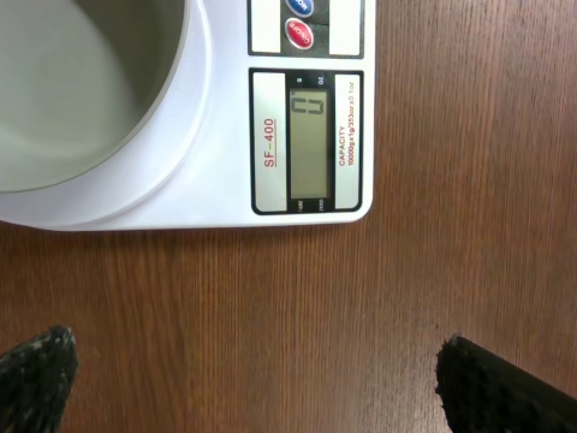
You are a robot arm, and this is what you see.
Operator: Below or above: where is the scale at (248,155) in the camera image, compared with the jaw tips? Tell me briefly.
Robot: In the camera image, the scale at (248,155) is above the jaw tips.
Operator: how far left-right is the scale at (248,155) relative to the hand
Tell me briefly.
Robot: Maybe 0.7 cm left.
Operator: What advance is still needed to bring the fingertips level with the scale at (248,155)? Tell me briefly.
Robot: Something like 10.8 cm.
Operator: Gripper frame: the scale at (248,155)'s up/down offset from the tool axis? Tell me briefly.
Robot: 1.7 cm up in the tool frame.
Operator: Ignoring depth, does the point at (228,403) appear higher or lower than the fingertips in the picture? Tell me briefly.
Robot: The point at (228,403) is lower in the picture.
